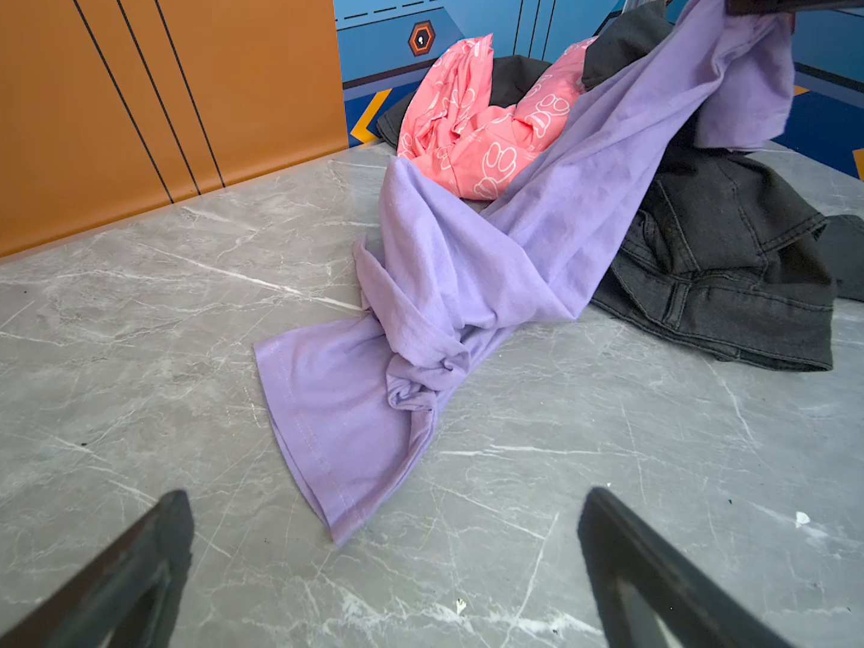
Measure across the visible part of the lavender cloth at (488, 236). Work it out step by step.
Real size ≈ 45.6 cm
Edge pixels: (276, 436), (726, 14)
Size in pixels = sqrt((726 - 276)^2 + (436 - 14)^2) = 617 px
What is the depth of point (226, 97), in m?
0.53
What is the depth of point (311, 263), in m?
0.46
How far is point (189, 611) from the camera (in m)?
0.26
